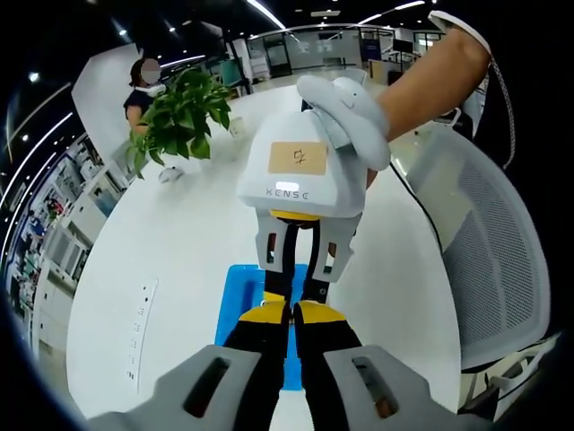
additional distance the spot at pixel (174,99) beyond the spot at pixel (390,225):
3.2 in
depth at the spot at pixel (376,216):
13.4 in
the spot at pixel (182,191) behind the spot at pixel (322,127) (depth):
18.1 in
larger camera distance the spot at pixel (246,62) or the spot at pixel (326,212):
the spot at pixel (246,62)
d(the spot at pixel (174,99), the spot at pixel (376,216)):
24.2 in
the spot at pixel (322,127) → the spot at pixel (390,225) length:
11.8 in
